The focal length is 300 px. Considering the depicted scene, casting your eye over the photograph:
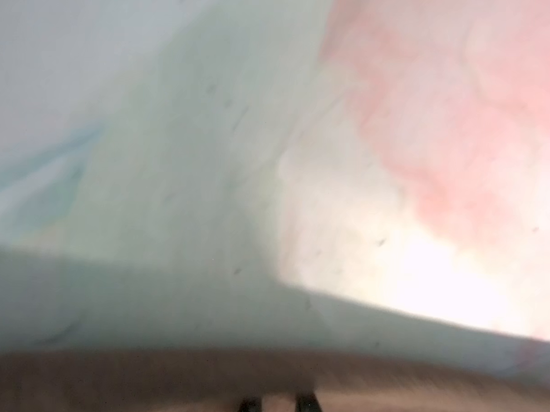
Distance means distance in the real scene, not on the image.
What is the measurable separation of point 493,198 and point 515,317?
0.058 metres

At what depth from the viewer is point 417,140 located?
83 millimetres

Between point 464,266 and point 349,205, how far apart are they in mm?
53

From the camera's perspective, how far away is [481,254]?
0.104m

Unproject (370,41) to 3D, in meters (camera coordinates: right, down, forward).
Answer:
(0.022, -0.035, 0.072)

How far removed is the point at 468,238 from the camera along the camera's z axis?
0.100 meters

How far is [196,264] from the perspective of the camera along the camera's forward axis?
0.253 ft

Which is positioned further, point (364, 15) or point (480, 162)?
point (480, 162)

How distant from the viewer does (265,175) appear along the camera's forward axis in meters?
0.075

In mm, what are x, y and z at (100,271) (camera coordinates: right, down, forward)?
(-41, 14, 71)

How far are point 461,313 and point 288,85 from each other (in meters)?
0.101

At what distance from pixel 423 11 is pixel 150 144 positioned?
0.069 m

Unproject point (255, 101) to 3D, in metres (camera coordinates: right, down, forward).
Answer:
(-0.004, -0.022, 0.069)

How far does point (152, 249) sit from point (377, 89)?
66 millimetres

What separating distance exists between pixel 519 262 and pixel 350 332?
7.0cm

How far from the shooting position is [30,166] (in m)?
0.062

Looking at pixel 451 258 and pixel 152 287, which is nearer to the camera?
pixel 152 287

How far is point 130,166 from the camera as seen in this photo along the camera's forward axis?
66 mm

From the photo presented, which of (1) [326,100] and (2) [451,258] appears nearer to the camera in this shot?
(1) [326,100]

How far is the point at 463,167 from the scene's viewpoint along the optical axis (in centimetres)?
9.1

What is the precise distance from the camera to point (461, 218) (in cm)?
9.7
